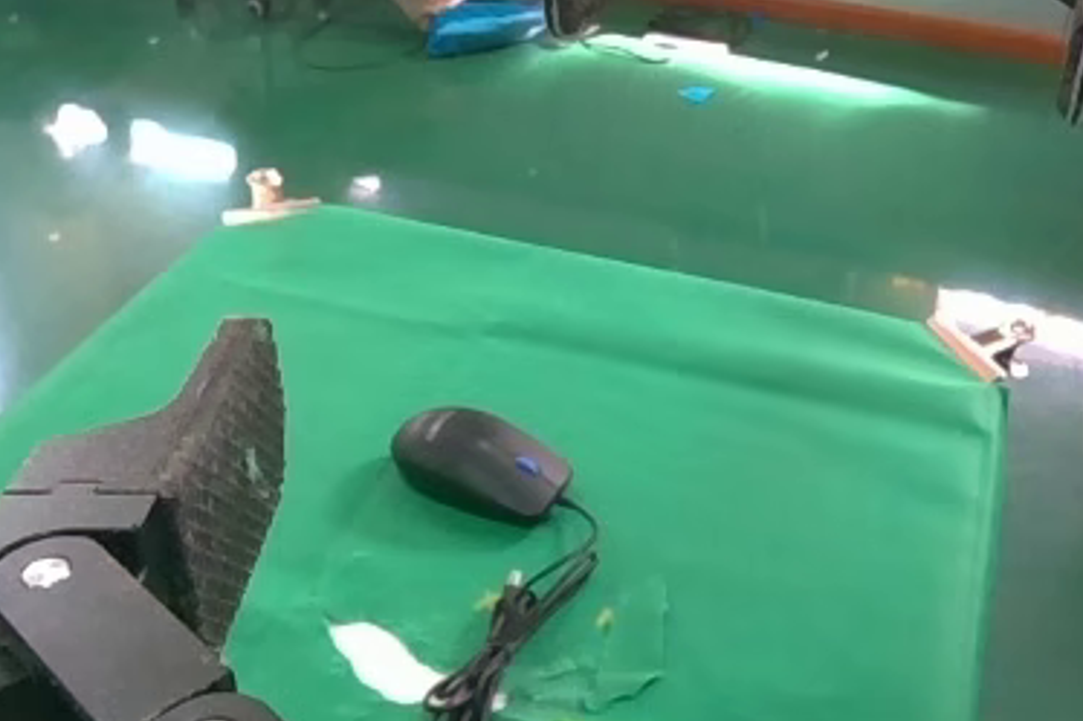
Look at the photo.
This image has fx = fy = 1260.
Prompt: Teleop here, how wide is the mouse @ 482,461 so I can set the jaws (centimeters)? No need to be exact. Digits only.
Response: 6

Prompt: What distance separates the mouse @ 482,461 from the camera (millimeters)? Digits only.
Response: 718

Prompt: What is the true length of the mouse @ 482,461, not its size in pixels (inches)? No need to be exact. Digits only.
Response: 4

